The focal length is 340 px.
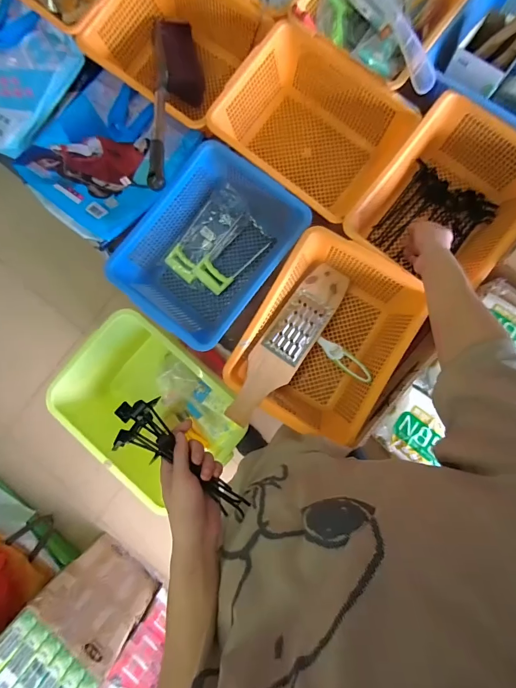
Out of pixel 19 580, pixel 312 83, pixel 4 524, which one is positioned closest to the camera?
pixel 312 83

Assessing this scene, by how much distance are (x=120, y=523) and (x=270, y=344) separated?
1.50 metres

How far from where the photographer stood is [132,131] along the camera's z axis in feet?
2.53

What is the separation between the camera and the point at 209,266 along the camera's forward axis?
77.5 cm

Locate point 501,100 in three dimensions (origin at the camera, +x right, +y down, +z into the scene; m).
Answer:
(0.516, -0.516, 0.699)

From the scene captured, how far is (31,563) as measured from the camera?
1.42m

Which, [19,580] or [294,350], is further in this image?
[19,580]

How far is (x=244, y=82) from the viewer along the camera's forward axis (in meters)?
0.71

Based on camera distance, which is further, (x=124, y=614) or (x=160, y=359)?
(x=124, y=614)

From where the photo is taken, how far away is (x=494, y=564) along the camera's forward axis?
0.21 m

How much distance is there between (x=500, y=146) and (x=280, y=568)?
2.837 ft

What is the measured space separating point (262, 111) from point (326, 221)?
0.35 metres

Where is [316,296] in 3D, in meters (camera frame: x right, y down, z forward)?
(0.125, -0.102, 0.719)

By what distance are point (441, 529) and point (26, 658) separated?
4.454 feet

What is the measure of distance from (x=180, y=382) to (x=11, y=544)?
116.1 centimetres

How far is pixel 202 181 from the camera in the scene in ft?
2.44

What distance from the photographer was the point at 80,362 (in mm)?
1052

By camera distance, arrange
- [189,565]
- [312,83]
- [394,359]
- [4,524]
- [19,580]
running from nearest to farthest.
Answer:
[189,565] → [394,359] → [312,83] → [19,580] → [4,524]

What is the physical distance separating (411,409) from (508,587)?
18.05 inches

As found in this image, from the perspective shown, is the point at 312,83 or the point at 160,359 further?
the point at 160,359

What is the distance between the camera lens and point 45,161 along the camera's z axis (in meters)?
0.77

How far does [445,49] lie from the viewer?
0.71 m

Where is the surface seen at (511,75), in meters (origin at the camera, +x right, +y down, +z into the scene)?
(0.556, -0.590, 0.723)
